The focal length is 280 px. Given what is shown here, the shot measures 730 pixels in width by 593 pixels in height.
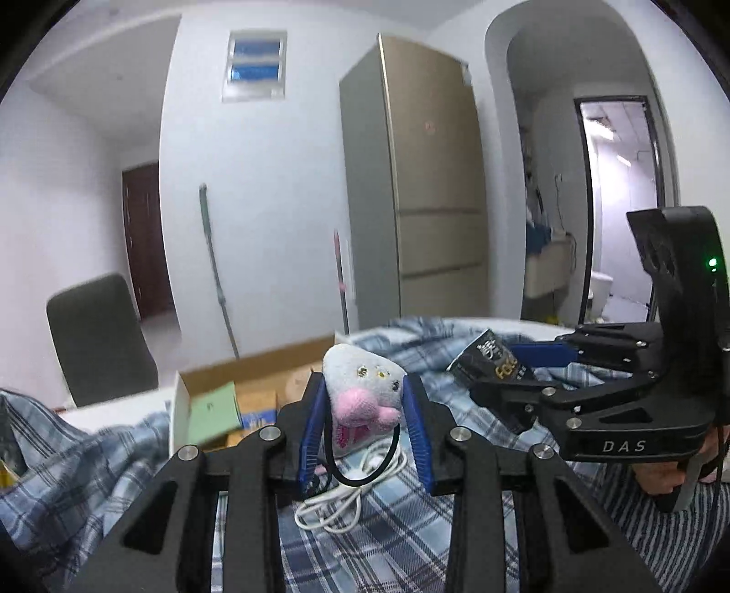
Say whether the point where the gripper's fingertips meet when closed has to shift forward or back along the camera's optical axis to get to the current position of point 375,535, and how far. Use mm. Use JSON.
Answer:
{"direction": "forward", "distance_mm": 27}

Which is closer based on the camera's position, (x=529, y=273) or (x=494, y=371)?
(x=494, y=371)

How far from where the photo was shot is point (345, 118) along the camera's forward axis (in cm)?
121.7

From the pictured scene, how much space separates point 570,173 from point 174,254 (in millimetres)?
2938

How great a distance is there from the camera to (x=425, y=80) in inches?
34.94

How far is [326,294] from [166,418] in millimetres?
1245

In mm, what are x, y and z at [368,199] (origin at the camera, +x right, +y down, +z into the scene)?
(19, -489, 1194)

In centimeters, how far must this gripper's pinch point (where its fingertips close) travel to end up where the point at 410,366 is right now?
26.0

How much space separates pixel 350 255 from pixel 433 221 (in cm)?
56.0

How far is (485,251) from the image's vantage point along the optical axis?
4.155 feet

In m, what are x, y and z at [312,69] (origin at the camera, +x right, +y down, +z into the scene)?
(-0.286, -1.316, 1.105)

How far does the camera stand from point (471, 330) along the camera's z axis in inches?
15.92

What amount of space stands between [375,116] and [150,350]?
9.475ft

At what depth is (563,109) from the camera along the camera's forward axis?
153.2cm

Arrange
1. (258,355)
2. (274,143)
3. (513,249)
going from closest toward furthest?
(258,355) < (274,143) < (513,249)

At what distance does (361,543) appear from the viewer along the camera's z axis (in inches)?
5.80

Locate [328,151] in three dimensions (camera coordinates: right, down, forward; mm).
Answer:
(-188, -820, 1296)

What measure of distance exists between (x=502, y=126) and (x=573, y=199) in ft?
3.902

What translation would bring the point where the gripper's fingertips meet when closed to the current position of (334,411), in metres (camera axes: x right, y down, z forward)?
(-0.013, 0.009, -0.018)

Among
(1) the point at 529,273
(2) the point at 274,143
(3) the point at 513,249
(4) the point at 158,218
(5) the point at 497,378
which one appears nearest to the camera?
(5) the point at 497,378

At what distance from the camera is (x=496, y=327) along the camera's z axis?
0.512 m

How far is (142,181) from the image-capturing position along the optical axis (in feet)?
8.611

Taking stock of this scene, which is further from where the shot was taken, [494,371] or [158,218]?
[158,218]

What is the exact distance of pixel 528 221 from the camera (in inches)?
60.95

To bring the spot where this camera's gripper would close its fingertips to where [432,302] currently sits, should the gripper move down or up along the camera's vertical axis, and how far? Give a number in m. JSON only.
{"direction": "up", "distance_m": 0.058}

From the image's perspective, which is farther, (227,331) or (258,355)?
(227,331)

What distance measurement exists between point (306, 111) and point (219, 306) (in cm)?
110.1
